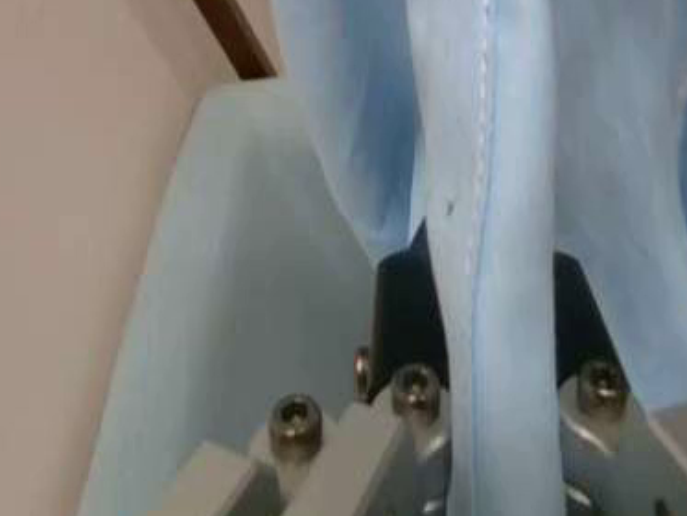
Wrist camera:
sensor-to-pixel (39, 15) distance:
65.7 cm
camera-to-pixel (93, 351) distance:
63.2 cm
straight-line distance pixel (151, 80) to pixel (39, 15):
14.8 cm
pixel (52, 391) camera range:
58.3 cm
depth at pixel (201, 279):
66.2 cm
